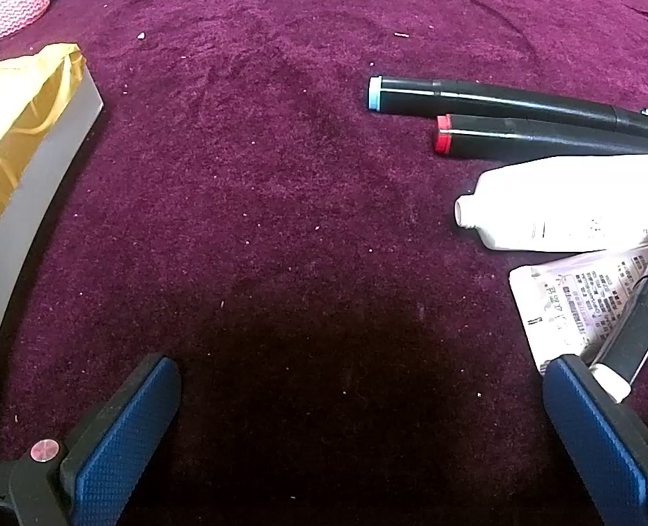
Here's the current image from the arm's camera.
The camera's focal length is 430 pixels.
**Between the white tube at (573, 201) and the surface at (73, 135), how much farther out is the latter, in centimetres?**
2.7

**What's the camera's distance to the surface at (577, 26), in centimetres?**
22.8

**which of the surface at (521, 209) and the surface at (549, 447) does the camera see from farther away**
surface at (521, 209)

**what depth is the surface at (264, 304) at
[centimetres]**
13.2

